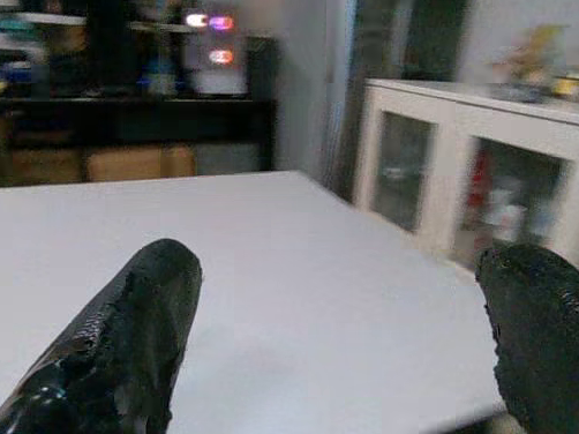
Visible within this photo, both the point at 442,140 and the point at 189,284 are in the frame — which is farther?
the point at 442,140

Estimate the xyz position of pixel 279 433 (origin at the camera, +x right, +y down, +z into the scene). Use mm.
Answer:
(-8, 180, 387)

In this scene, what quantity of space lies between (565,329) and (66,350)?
0.071 meters

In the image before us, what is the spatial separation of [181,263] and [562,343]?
0.067 m

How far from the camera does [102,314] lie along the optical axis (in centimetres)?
7.0

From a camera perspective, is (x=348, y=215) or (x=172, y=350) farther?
(x=348, y=215)

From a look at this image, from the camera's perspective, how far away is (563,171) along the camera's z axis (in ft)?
2.852

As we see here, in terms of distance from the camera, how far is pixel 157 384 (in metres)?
0.076

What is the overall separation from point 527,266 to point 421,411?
1.208 feet

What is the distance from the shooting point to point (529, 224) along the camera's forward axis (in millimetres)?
965

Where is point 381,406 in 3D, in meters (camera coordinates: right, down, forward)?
(0.081, 0.169, 0.411)

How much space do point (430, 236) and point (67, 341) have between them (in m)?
1.173

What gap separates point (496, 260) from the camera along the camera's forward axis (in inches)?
3.61

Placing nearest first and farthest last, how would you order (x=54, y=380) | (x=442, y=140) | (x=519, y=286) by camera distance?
(x=54, y=380) < (x=519, y=286) < (x=442, y=140)

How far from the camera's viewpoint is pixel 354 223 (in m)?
0.800

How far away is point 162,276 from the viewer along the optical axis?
0.082m

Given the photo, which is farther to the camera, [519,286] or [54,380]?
[519,286]

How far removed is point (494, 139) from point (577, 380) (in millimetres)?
1003

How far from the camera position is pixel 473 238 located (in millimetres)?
1104

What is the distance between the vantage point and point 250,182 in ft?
3.200

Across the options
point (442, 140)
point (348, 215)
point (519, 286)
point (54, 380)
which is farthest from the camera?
point (442, 140)

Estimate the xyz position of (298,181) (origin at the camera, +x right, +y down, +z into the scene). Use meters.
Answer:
(0.018, -0.073, 0.985)
